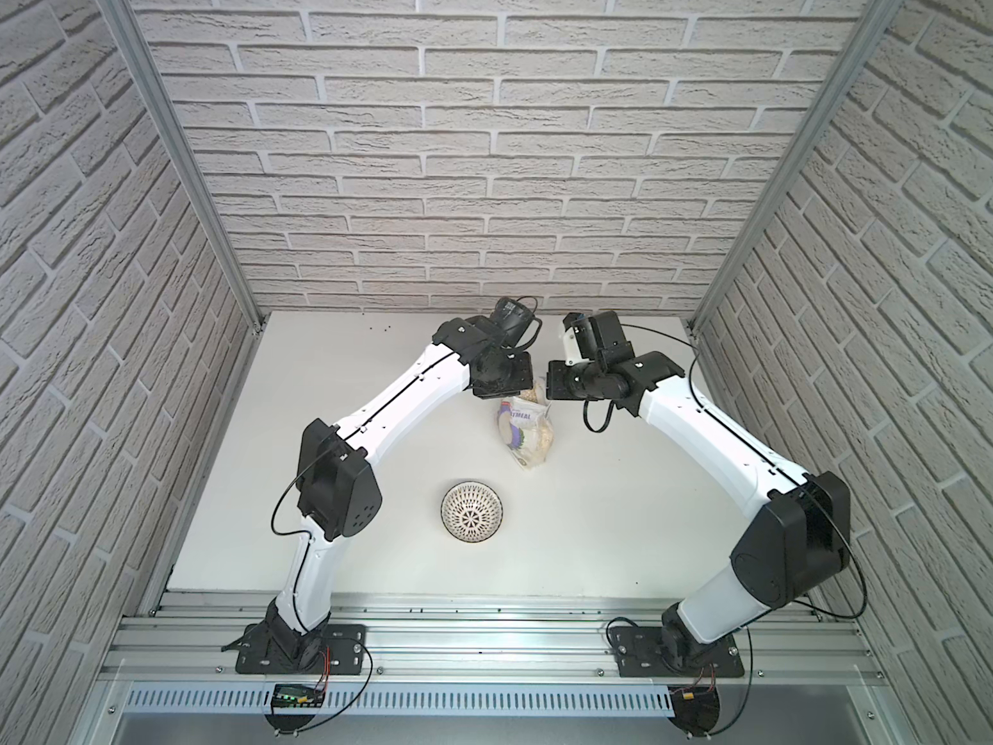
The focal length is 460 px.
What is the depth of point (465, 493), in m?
0.890
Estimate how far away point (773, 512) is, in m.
0.433
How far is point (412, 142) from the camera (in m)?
0.901
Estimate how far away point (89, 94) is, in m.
0.692
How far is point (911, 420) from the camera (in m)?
0.678
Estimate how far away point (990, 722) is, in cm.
58.3
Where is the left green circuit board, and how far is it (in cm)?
(284, 695), 73.3 cm
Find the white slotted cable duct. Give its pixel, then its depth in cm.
(252, 700), 71.0 cm
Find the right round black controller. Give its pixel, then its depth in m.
(696, 708), 0.702 m
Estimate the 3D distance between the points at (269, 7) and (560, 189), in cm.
60.3
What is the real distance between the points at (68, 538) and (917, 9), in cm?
145.3
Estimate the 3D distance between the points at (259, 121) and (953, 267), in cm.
111.3
